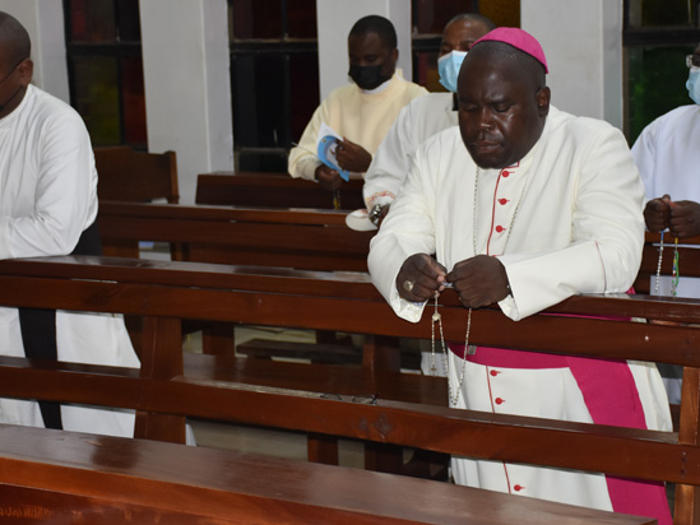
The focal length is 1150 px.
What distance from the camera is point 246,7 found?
8905mm

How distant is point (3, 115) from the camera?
4.44 m

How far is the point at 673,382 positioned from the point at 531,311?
2.14 m

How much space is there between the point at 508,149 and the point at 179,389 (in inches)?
50.6

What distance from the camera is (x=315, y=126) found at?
6.68 metres

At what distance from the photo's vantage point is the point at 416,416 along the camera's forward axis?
314 centimetres

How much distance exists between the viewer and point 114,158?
7.53 metres

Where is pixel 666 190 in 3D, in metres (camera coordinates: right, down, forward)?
(1.40, -0.32, 5.08)

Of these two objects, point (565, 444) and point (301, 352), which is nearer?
point (565, 444)

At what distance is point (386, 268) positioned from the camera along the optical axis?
324 centimetres

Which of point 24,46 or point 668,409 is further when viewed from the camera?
point 24,46

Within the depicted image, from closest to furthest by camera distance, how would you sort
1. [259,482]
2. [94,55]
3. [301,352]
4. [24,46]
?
[259,482], [24,46], [301,352], [94,55]

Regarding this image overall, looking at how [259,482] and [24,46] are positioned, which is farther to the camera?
[24,46]

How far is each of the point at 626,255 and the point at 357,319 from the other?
2.55 ft

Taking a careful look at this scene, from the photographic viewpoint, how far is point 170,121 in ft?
29.4

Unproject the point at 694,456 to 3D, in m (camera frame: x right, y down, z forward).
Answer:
(0.83, 0.47, 2.78)

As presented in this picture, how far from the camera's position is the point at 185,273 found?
11.9ft

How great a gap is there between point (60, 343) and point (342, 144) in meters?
1.98

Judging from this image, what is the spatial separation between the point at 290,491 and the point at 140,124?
26.3 ft

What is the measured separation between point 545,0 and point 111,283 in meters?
4.44

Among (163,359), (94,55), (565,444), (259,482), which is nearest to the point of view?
(259,482)

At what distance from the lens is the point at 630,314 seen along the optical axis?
2907 millimetres

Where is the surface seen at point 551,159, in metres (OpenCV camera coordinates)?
(0.59, -0.30, 3.33)
